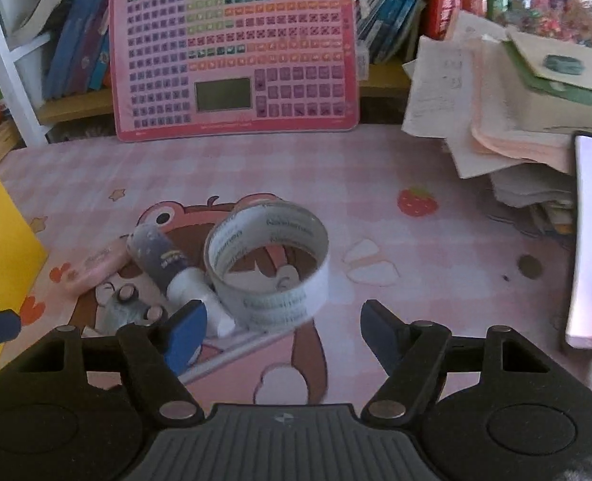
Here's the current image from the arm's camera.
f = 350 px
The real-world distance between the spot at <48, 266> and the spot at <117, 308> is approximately 151 mm.
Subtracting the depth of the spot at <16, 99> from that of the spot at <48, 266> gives -122 mm.
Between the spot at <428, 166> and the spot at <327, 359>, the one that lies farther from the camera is the spot at <428, 166>.
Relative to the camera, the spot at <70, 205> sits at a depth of 346 mm.
